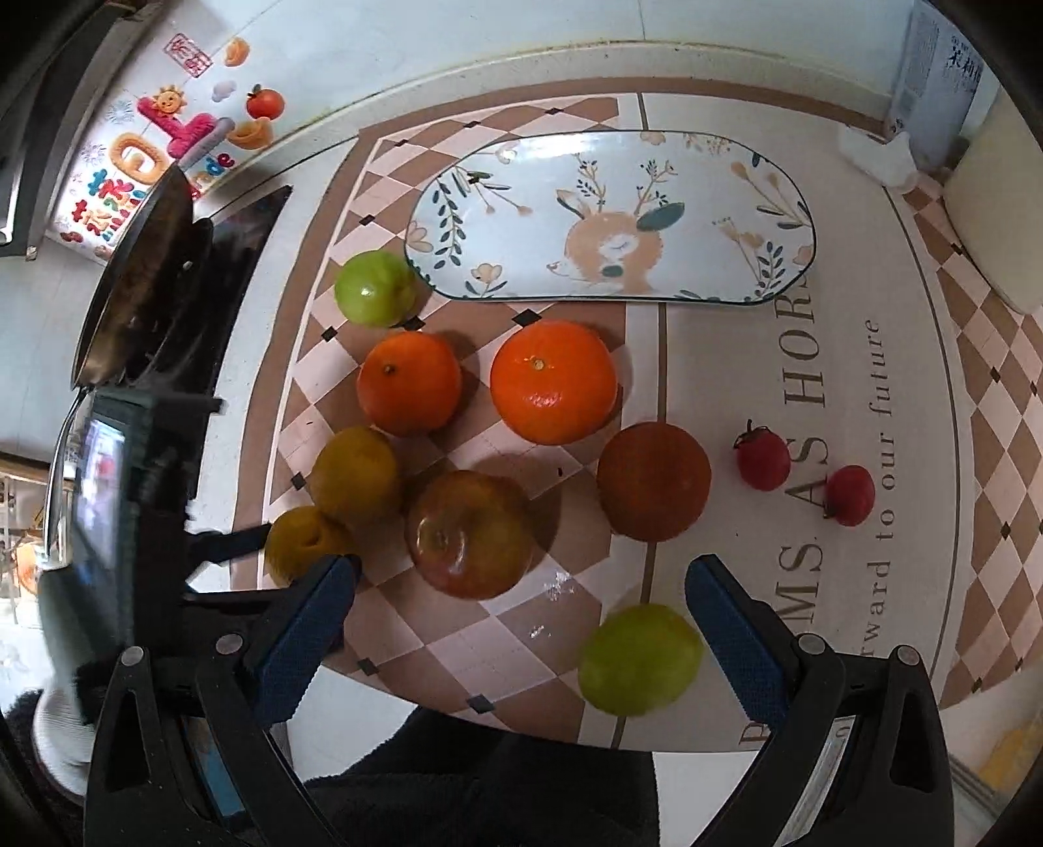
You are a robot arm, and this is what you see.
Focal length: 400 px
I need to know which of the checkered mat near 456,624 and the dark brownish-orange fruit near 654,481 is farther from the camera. The checkered mat is the more distant one.
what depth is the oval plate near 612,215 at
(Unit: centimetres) I'd say 21.6 centimetres.
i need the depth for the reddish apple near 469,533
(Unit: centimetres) About 16.0 centimetres.
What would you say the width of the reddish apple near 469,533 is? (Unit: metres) 0.058 metres
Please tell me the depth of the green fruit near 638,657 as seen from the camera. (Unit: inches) It's 5.4 inches away.
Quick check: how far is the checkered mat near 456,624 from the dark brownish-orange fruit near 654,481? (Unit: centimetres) It's about 12.8 centimetres.
